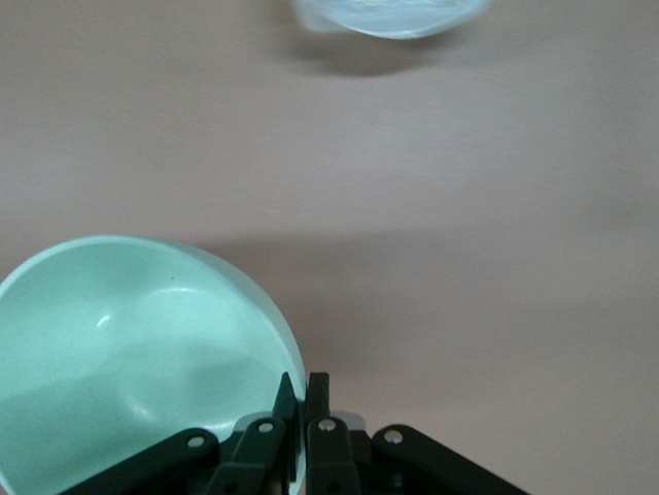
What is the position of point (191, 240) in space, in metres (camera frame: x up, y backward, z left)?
(0.006, -0.285, 0.101)

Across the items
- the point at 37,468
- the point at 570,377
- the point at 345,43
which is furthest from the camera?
the point at 570,377

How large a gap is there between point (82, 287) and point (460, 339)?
0.242 m

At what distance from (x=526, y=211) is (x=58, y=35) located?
0.343 m

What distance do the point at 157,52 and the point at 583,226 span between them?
319mm

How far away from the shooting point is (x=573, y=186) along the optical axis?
0.277 metres

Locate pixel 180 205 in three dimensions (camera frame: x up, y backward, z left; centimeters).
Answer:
(3.1, -28.1, 10.7)

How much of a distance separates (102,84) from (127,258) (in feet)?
0.578

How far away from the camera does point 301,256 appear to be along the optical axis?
0.286 metres

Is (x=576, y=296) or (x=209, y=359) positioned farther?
(x=576, y=296)

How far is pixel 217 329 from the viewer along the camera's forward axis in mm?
184

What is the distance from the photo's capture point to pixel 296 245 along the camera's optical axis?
0.285 meters

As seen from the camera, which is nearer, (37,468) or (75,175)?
(37,468)

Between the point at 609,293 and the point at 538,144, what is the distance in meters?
0.121

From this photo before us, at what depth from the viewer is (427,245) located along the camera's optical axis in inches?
11.20

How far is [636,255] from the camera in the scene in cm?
28.3

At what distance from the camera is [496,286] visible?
0.288 meters

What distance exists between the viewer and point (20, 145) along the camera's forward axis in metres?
0.277

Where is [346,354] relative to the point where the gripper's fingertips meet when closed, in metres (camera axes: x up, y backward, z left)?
(-0.018, -0.130, -0.021)

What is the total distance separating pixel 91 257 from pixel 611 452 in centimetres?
37.3

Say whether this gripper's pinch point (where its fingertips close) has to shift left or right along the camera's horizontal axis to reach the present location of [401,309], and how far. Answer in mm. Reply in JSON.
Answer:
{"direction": "right", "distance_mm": 61}

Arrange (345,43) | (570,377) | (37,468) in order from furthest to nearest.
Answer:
1. (570,377)
2. (345,43)
3. (37,468)

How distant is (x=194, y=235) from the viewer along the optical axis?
0.284 metres

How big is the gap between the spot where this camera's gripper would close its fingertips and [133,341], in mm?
83

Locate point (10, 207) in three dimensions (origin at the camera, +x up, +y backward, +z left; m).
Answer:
(0.030, -0.283, 0.230)

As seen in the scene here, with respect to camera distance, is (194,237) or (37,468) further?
(194,237)

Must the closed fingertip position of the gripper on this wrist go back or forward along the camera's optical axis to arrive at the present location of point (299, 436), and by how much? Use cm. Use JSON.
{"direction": "back", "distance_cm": 2.7}
